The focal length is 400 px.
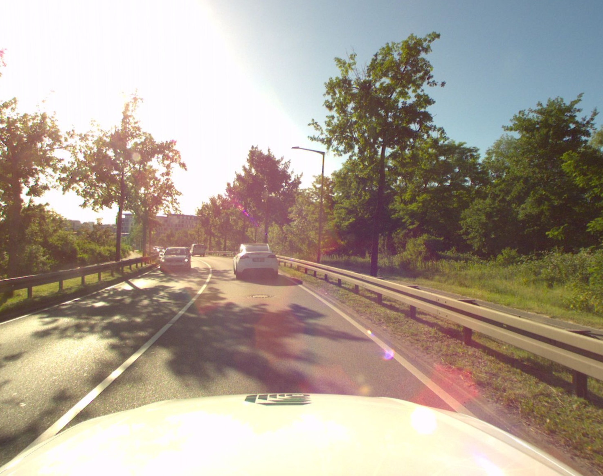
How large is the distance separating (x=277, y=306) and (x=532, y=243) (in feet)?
62.6

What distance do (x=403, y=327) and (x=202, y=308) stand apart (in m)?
4.88

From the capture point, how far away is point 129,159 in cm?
1992

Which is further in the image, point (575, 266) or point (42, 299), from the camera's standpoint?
point (575, 266)

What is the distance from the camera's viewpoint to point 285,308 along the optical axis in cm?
941

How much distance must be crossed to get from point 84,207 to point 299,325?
18914 millimetres

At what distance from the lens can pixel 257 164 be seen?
115 feet

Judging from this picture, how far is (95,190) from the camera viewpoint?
20.2m

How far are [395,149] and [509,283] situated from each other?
8.31 m

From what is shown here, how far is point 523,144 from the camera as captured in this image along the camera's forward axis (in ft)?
77.4

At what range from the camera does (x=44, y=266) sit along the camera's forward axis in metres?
18.9

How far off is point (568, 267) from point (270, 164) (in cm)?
2432

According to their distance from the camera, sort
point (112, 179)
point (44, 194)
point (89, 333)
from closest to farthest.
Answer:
1. point (89, 333)
2. point (44, 194)
3. point (112, 179)

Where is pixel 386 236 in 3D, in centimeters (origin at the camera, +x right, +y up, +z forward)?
(705, 8, 3440)

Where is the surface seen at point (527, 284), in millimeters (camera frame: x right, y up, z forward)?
(8275, -1692, 15370)

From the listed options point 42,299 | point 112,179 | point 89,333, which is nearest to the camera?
point 89,333

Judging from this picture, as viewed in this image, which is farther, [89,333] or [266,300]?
[266,300]

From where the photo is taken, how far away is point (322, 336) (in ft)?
21.3

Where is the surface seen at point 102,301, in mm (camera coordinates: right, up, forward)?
(-5622, -1779, 10710)

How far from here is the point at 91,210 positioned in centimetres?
2164

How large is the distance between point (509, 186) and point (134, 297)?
22391mm

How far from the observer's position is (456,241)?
39704mm
